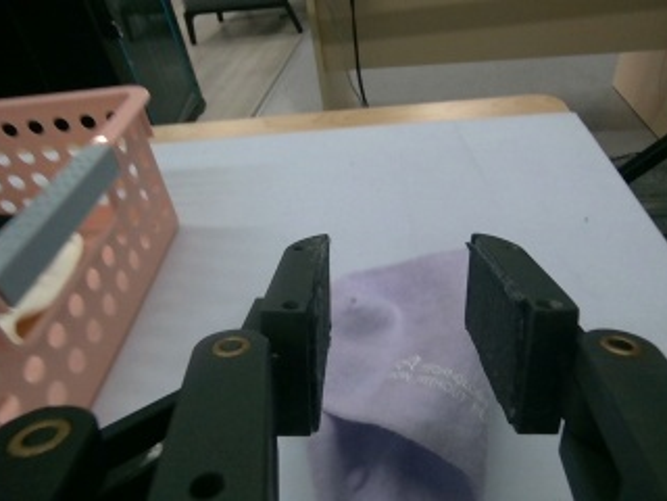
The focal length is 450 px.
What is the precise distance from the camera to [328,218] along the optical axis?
270 millimetres

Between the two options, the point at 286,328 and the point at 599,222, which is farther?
the point at 599,222

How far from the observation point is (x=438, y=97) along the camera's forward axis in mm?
2010

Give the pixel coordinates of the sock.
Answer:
(403,416)

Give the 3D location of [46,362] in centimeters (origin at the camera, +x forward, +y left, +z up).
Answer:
(17.0, 10.3, -4.0)

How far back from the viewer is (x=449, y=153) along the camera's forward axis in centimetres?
30.6

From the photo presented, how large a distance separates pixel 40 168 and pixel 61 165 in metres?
0.012

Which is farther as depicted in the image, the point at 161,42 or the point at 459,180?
the point at 161,42

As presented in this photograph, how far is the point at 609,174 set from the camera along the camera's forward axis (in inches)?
10.34

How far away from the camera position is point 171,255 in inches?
10.51

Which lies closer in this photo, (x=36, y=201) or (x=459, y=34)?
(x=36, y=201)

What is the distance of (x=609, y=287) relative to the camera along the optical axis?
7.85 inches

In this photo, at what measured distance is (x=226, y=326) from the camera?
219mm

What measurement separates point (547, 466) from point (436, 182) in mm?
178

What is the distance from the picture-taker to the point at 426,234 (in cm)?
24.6

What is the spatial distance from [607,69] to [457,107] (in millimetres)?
2047

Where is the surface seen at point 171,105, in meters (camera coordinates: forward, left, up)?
(1.793, 0.621, 0.561)

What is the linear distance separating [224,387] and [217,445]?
10 millimetres
